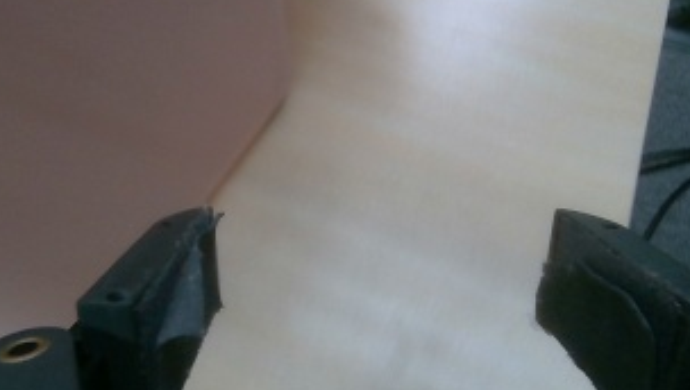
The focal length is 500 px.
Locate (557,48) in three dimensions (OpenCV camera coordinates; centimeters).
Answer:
(9.8, -6.8, 23.1)

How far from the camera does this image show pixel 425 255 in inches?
6.93

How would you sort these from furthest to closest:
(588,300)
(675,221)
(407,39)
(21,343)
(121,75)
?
(675,221) → (407,39) → (121,75) → (588,300) → (21,343)

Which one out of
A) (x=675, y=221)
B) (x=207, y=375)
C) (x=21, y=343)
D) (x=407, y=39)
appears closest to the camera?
(x=21, y=343)

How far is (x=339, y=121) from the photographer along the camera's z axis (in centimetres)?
20.8

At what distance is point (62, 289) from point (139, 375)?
0.11 metres

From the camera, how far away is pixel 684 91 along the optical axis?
1.03 meters

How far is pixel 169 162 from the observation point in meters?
0.15

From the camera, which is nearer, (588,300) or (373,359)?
(588,300)

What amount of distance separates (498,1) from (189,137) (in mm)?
174

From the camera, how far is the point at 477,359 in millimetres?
157

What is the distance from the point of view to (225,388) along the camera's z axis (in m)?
0.15

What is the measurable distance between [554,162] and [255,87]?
0.394 ft

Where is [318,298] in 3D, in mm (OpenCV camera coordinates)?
(-9, 35, 167)

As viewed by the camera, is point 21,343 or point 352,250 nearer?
point 21,343

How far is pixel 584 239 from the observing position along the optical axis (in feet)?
0.29

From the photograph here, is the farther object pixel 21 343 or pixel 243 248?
pixel 243 248

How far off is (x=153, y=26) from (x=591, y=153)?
0.549 feet

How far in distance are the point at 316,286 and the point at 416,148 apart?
71mm

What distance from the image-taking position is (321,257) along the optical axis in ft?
0.57

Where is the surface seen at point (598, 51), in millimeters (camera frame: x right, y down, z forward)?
(116, -66, 230)

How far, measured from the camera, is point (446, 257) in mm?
175
